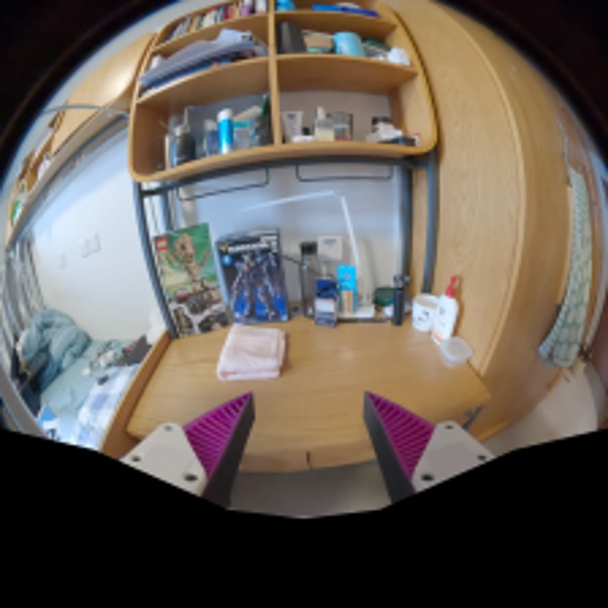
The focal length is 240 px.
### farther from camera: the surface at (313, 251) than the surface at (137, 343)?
No

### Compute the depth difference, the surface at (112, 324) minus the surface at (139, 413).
20.8 in

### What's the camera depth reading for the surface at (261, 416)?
18.7 in

